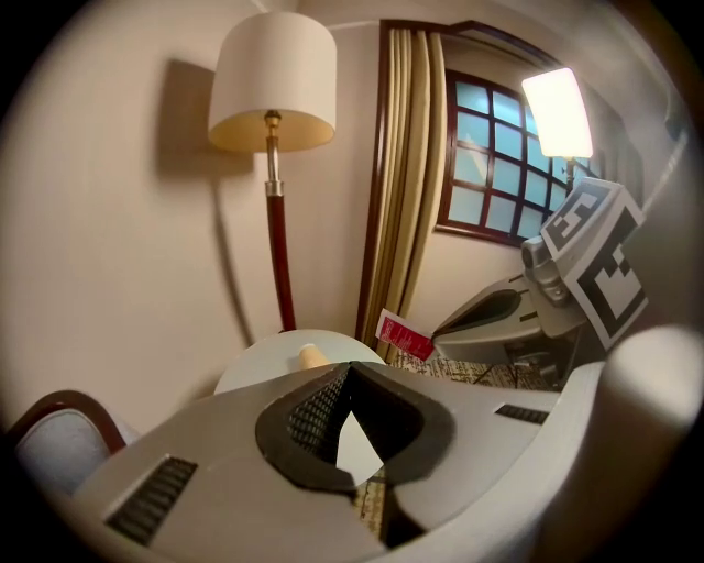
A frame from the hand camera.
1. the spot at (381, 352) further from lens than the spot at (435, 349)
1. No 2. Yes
2.
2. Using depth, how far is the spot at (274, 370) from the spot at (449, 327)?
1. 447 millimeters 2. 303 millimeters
1.
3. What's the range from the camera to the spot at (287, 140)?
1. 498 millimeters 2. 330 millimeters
1.
